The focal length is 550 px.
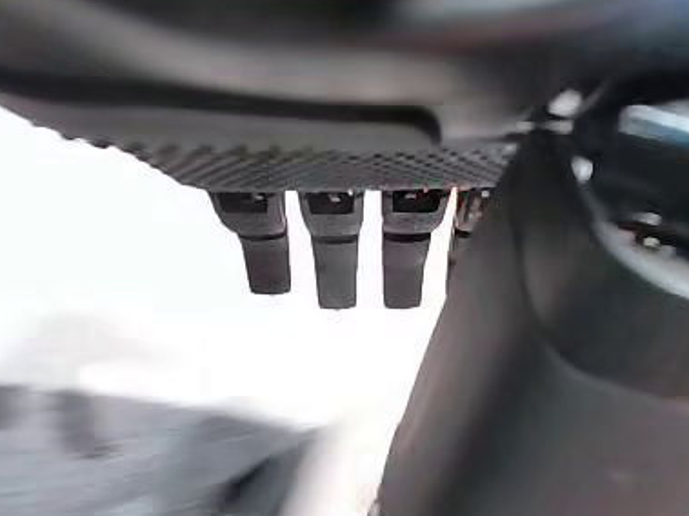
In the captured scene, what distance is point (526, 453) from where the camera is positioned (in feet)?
0.190

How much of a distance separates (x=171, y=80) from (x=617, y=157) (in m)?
0.043

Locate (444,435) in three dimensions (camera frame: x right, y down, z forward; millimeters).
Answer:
(12, 21, 63)

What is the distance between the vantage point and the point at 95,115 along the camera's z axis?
0.204 feet

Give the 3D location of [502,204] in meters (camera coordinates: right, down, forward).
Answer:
(0.017, -0.006, 0.060)

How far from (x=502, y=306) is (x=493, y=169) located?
0.026 meters

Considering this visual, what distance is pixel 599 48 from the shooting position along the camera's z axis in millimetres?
54

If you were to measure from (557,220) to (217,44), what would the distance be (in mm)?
35

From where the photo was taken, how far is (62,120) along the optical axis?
0.064 metres

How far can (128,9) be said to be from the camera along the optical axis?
1.97 inches

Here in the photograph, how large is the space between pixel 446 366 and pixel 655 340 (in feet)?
0.080

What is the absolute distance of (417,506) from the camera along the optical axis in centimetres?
6.6

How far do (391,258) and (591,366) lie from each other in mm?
131

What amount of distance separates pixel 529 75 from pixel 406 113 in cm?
1.3

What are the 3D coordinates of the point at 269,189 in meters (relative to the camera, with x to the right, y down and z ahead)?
(-0.013, -0.012, 0.099)

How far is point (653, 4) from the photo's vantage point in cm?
5.1

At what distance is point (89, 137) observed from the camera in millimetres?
67

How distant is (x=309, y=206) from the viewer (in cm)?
14.6
